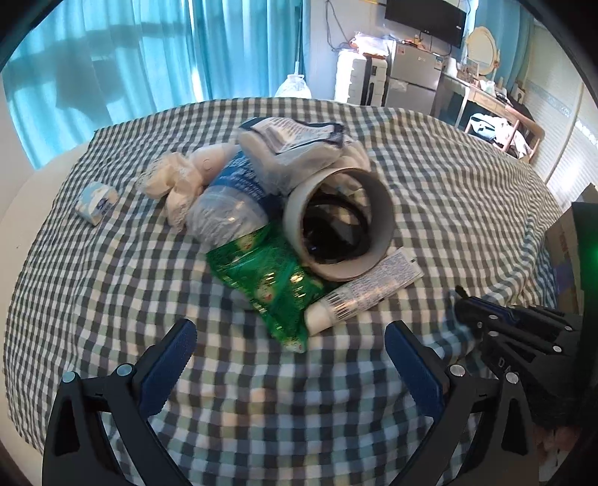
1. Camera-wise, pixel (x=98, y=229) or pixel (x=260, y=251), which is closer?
pixel (x=260, y=251)
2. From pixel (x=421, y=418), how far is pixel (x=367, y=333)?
3.2 inches
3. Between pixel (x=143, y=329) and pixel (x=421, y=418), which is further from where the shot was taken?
pixel (x=143, y=329)
